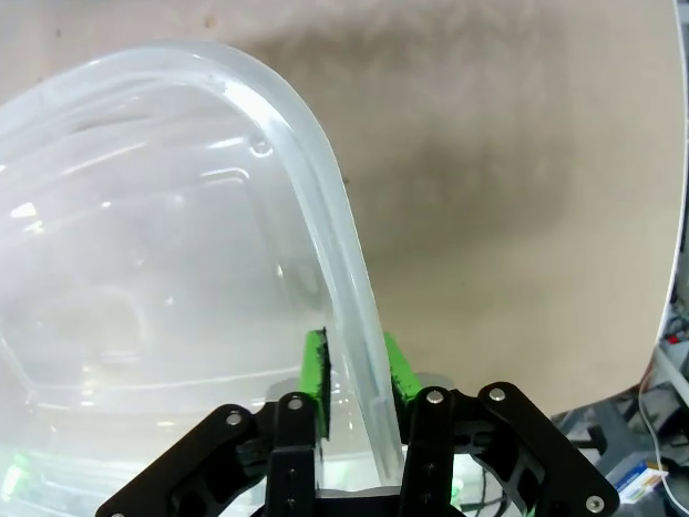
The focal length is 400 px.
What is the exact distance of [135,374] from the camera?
204 millimetres

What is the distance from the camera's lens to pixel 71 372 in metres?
0.206

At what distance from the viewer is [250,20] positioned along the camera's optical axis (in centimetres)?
14.0

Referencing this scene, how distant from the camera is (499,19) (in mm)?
136

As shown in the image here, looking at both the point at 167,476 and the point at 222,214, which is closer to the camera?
the point at 167,476

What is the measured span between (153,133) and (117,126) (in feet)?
0.057

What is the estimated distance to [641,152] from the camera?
0.154 metres

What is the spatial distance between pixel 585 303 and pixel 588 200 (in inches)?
2.32

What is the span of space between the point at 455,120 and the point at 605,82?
0.076 m

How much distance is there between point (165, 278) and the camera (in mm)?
177

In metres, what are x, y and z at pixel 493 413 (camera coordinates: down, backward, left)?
(0.041, -0.095, -0.039)

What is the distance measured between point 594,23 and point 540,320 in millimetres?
151

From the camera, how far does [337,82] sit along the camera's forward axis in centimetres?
15.1

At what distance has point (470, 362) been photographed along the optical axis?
207 mm

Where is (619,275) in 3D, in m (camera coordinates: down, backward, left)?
(0.009, -0.183, -0.150)

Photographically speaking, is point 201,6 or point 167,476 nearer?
point 167,476

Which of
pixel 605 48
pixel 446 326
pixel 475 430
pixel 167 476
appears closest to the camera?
pixel 167 476

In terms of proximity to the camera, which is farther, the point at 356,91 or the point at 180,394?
the point at 180,394

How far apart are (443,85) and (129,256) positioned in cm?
16.0

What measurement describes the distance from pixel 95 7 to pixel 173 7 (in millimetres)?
44

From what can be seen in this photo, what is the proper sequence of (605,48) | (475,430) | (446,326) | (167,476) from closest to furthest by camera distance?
(167,476) → (475,430) → (605,48) → (446,326)

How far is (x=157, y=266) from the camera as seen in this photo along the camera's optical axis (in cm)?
17.4

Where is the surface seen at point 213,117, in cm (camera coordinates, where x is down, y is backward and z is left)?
(-5.5, -14.4, 5.1)
